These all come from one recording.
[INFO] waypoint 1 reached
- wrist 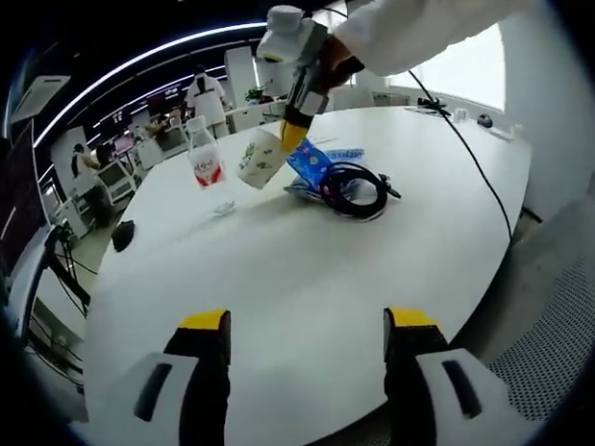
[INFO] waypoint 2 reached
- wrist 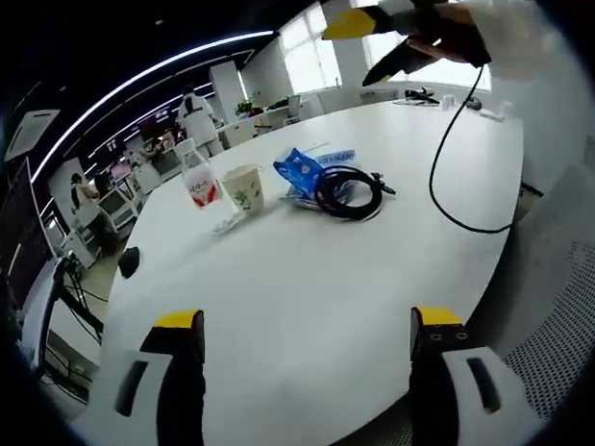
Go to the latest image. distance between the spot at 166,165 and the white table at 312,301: 269.4cm.
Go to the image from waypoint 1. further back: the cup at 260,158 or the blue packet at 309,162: The blue packet.
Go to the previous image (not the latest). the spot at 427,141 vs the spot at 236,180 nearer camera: The spot at 236,180.
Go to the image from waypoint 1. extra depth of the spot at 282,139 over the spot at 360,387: 14.4cm.
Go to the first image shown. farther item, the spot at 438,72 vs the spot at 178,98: The spot at 178,98.
